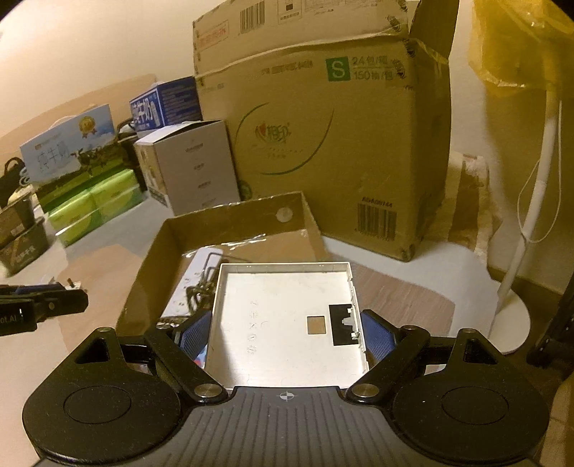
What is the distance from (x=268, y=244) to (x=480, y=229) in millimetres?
347

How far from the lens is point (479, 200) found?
1.350ft

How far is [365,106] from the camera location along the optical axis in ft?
0.822

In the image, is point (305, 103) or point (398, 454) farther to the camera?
point (305, 103)

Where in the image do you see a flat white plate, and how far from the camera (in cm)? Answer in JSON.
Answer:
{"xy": [283, 315], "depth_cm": 14.2}

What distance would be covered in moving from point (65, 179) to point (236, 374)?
70.3cm

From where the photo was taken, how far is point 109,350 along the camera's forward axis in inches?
2.57

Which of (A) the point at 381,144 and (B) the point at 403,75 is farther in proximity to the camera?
(A) the point at 381,144

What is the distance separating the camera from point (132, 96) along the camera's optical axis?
1.412m

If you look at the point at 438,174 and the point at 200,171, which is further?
the point at 200,171

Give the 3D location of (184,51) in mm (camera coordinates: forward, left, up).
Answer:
(1209, 610, 1183)

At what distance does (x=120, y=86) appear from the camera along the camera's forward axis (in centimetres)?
131.7

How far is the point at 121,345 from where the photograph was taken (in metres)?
0.077

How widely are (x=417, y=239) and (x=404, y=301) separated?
10.2 centimetres

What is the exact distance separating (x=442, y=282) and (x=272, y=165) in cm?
29.1

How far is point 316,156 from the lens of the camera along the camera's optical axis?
332 millimetres

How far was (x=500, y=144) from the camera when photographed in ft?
1.862

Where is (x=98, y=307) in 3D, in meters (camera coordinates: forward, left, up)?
(0.325, 0.281, -0.087)
